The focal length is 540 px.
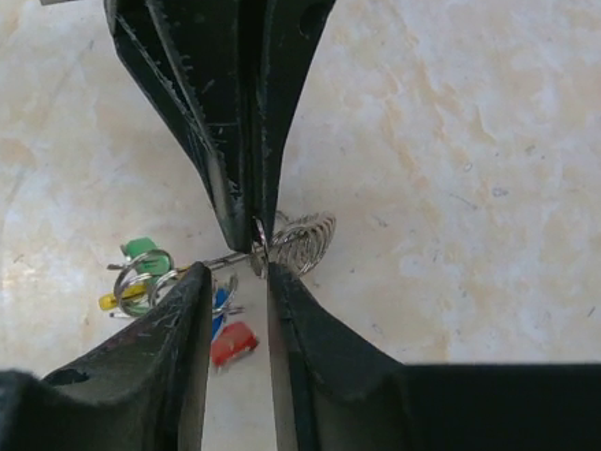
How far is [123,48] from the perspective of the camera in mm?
158

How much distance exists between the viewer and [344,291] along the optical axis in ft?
0.999

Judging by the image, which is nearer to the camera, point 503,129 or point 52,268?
point 52,268

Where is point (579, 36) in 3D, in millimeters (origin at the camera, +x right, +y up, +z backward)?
(191, 130, -375)

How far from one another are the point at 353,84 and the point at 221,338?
169 millimetres

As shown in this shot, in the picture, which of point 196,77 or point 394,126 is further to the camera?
point 394,126

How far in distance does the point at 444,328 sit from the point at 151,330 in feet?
0.820

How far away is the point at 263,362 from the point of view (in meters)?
0.287

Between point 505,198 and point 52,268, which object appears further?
point 505,198

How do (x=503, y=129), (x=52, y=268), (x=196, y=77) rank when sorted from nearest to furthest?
(x=196, y=77), (x=52, y=268), (x=503, y=129)

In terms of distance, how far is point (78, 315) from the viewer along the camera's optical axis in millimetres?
267

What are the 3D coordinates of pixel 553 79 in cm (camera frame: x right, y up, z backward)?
(16.7, 9.7, -36.4)

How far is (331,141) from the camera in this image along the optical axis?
0.317 m

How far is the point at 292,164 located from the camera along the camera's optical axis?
1.013 ft

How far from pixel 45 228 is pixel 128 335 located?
20.5 centimetres

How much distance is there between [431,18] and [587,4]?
122mm

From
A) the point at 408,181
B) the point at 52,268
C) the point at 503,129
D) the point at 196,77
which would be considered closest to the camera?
the point at 196,77

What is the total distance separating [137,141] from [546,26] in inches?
11.16

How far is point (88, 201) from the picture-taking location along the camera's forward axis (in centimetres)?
27.7

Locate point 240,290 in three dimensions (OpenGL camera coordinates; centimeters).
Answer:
(-3.3, -3.5, -29.0)

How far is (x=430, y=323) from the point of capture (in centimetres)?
31.5

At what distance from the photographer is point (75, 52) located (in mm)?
287

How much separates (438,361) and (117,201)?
20.0cm
